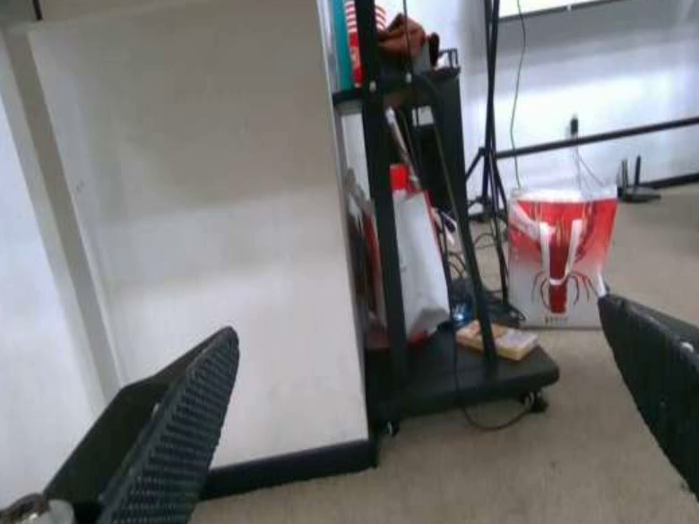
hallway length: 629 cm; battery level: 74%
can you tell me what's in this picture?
a tilted view of a room with a white wall or pillar, a black wheeled stand with stuff on its shelves, and a bag with a red lobster-like picture on the floor, with two dark gripper fingers at the edges.
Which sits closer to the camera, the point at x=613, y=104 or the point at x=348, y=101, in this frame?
the point at x=348, y=101
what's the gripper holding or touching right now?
nothing, it looks empty
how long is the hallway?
629 cm
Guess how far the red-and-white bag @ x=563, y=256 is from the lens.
47.3 inches
